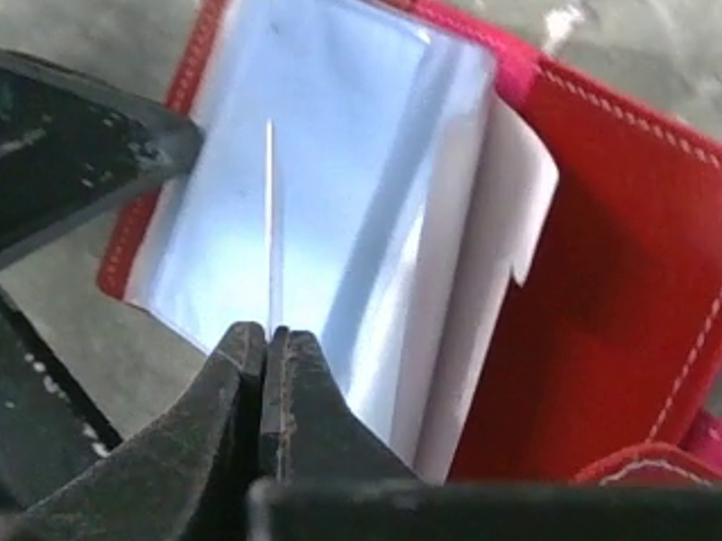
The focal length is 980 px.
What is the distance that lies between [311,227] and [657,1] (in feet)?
0.293

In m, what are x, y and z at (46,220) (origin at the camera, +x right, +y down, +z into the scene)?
(-0.076, -0.012, 0.232)

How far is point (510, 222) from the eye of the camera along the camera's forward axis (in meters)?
0.197

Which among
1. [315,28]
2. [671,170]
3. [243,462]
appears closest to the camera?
[243,462]

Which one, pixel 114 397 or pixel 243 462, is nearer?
pixel 243 462

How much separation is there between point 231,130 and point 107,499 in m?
0.169

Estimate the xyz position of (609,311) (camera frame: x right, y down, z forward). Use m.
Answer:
(0.046, 0.007, 0.186)

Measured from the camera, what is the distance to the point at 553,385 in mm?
193

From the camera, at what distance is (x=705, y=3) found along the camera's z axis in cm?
17.9

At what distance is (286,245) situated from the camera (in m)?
0.232

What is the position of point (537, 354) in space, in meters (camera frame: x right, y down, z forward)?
(0.034, 0.016, 0.195)

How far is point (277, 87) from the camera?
23.3 centimetres

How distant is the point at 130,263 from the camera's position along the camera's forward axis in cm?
26.3

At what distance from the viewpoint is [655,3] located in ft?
0.605

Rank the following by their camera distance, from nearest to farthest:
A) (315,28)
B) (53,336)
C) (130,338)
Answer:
(315,28) → (130,338) → (53,336)

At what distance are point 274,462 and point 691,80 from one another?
12.5 centimetres

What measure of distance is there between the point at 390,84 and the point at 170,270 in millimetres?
81

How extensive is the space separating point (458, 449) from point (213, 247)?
8.1 cm

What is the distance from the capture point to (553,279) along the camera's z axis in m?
0.193

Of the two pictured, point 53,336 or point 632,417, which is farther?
point 53,336

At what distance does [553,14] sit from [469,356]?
0.233 feet

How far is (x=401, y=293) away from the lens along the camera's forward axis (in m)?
0.208

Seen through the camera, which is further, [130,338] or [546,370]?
[130,338]
